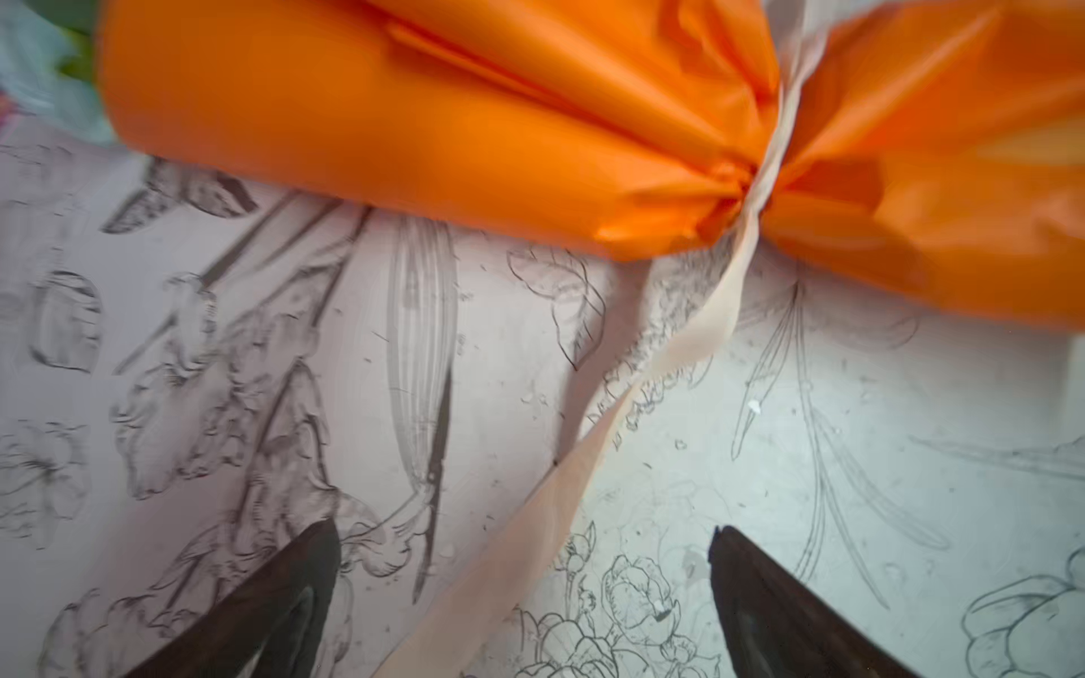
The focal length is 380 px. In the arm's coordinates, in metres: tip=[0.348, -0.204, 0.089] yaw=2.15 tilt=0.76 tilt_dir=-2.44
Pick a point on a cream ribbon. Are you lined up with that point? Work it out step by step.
Cream ribbon: at (586, 458)
Spot straight below the gripper: (539, 508)
Gap right in the image ≈ 0.022 m
Gap up in the image ≈ 0.019 m
Image right, in the arm's axes = (cos(yaw), sin(yaw)) = (cos(2.15), sin(2.15)) = (-0.547, 0.837)
Image up, in the arm's axes = (-sin(yaw), cos(yaw)) = (-0.837, -0.547)
Move = gap right · image right + gap up · image up = 0.022 · (-0.547, 0.837) + 0.019 · (-0.837, -0.547) = (-0.028, 0.008) m
New position = tip + move = (0.348, -0.204) + (-0.028, 0.008) = (0.320, -0.196) m
Length of the move = √((-0.028)² + 0.008²) = 0.029 m
Lined up (within 0.02 m)? 0.029 ≥ 0.02, so no
